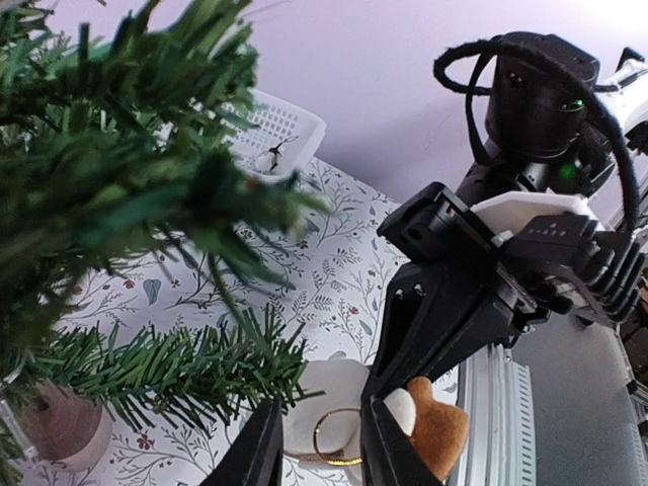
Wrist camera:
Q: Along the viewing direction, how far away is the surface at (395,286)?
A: About 19.3cm.
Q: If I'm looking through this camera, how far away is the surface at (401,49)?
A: About 57.6cm.
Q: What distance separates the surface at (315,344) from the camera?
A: About 35.1cm.
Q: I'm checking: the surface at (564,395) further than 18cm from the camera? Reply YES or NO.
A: YES.
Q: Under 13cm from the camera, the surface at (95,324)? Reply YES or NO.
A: NO.
